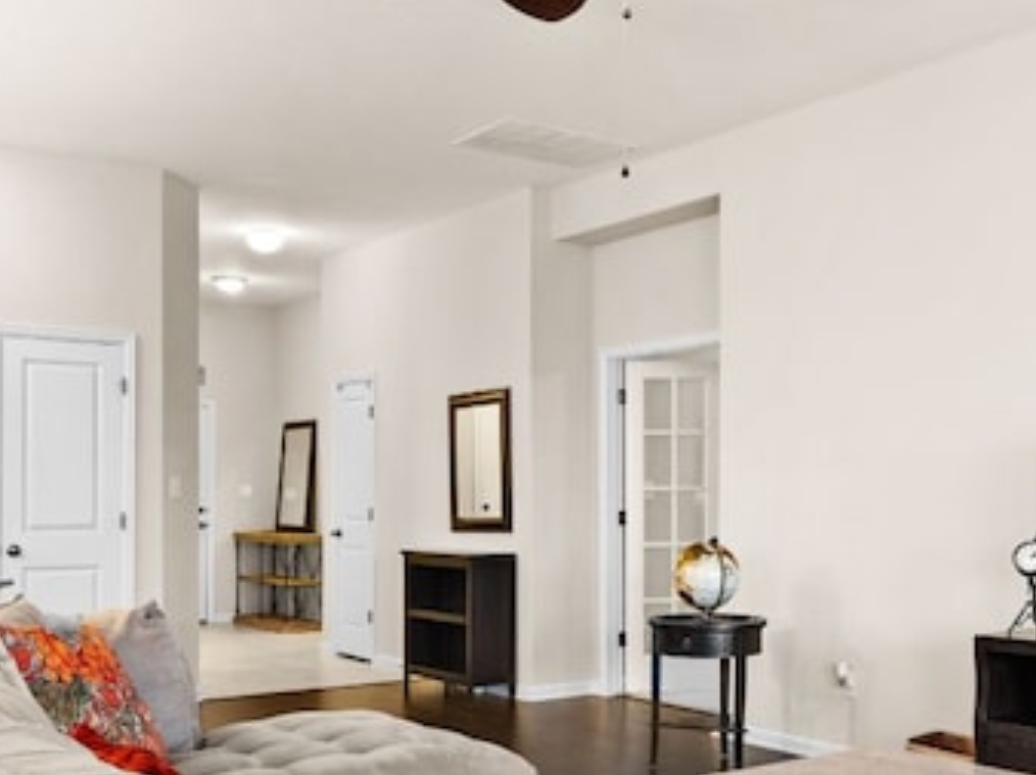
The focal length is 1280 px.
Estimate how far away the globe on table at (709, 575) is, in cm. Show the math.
Edges: (708, 537), (708, 615)
True span ≈ 32.0 cm
Span in the image = 615 − 537 = 78 px
Depth = focal length × true span / span in the image = 1280 × 32.0 / 78 = 525.1 cm
